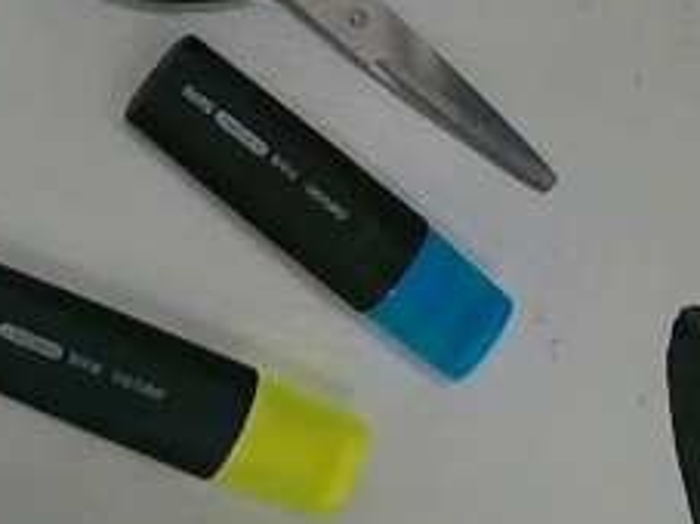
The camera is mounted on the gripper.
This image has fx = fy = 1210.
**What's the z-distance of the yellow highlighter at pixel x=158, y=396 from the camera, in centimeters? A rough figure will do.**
Around 26 cm

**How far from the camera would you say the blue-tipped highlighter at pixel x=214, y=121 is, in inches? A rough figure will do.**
Around 10 in

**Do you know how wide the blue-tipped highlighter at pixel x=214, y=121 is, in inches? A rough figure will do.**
Around 1 in

